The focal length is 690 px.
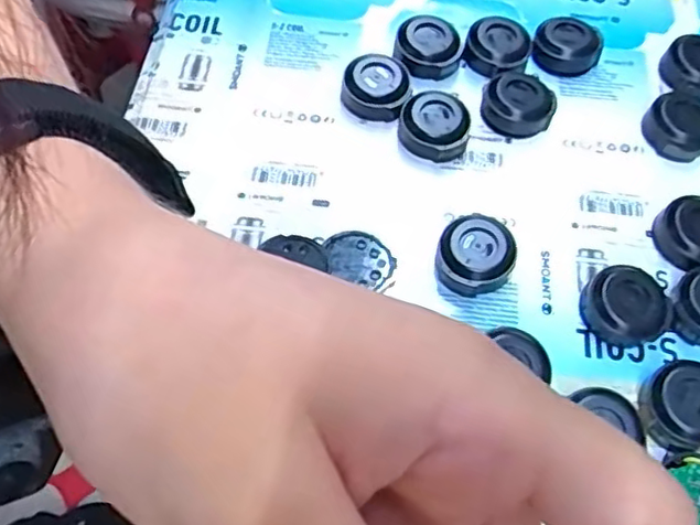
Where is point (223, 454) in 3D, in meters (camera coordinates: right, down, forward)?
(-0.016, 0.025, 0.090)

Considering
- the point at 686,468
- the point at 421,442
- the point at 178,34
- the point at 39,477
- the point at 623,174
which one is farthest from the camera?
the point at 178,34

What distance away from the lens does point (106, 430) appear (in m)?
0.10

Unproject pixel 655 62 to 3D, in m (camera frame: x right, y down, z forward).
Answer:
(0.146, -0.096, 0.326)

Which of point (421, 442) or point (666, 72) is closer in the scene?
point (421, 442)

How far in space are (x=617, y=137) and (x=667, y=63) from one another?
0.172ft

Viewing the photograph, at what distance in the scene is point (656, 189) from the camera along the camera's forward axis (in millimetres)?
290

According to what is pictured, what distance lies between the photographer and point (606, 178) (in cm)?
29.6

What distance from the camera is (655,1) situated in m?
0.35

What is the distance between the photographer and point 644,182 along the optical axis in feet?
0.96

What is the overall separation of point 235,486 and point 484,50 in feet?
0.88

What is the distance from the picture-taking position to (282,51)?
323mm

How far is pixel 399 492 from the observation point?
10.7 centimetres

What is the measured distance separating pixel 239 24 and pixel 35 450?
0.737 ft

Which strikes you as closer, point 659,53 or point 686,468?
point 686,468

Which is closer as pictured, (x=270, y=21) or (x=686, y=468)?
(x=686, y=468)

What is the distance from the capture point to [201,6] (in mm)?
333

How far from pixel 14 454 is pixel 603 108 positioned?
27.0 cm

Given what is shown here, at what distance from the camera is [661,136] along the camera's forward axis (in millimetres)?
299

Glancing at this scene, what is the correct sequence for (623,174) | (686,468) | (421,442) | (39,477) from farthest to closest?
1. (623,174)
2. (686,468)
3. (39,477)
4. (421,442)

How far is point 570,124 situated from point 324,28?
12.4 cm

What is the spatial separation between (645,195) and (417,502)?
22.5 cm

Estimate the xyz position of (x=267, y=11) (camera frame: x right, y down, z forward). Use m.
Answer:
(-0.039, -0.120, 0.333)
